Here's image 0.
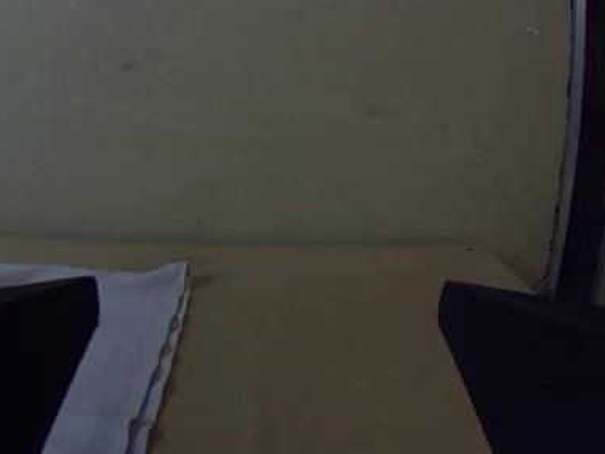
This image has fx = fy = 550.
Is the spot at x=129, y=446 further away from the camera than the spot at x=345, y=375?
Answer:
no
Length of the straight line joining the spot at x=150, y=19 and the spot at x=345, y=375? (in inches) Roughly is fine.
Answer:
15 inches or so.
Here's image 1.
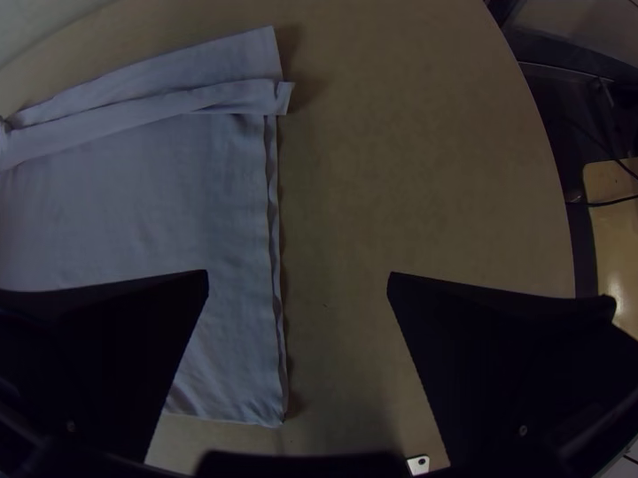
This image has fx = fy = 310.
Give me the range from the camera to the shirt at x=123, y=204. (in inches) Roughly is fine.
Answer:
Approximately 10 inches.
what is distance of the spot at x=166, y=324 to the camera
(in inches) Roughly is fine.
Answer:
About 3 inches from the camera.
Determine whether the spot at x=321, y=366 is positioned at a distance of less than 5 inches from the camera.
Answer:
no
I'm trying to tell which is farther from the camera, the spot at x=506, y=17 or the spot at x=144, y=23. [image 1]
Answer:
The spot at x=506, y=17 sits farther back.
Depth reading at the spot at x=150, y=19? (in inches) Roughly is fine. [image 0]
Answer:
20 inches, roughly.
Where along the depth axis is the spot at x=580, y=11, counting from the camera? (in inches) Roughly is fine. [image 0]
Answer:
About 21 inches from the camera.
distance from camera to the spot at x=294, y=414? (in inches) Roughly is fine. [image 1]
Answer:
The camera is 10 inches from the spot at x=294, y=414.
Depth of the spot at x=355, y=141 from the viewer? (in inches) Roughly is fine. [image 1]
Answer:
That's 11 inches.
